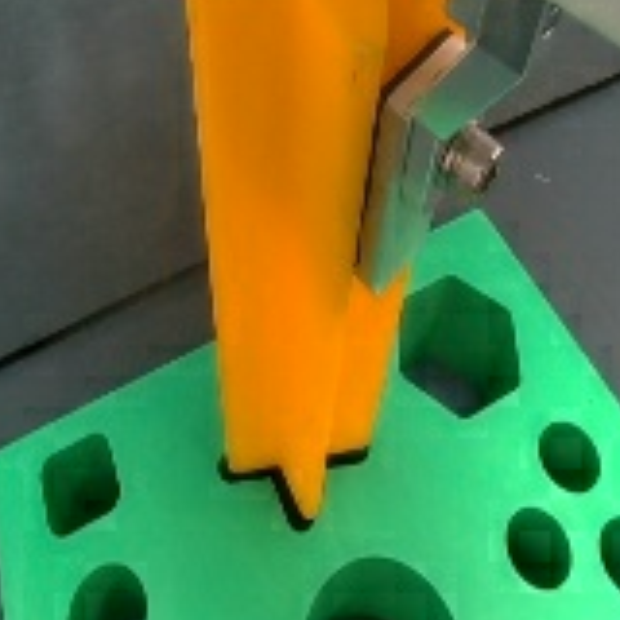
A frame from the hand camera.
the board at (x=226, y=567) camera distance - 207 millimetres
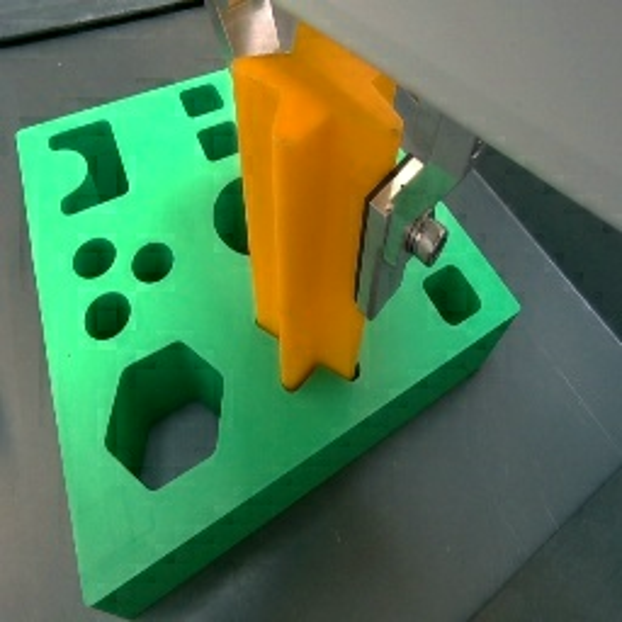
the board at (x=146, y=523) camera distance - 147 millimetres
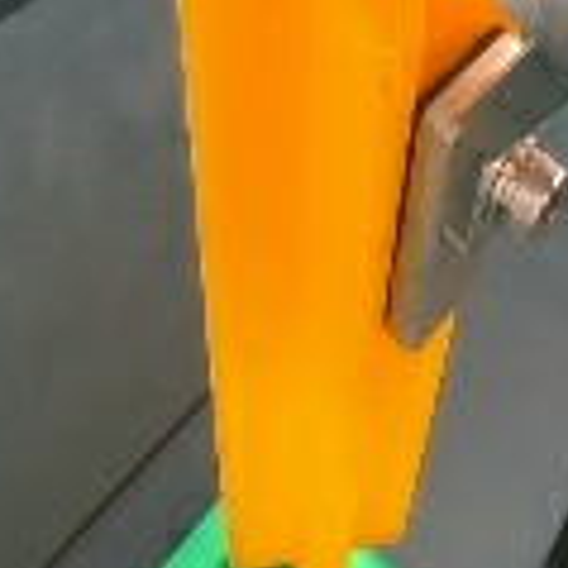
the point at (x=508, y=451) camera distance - 470 millimetres
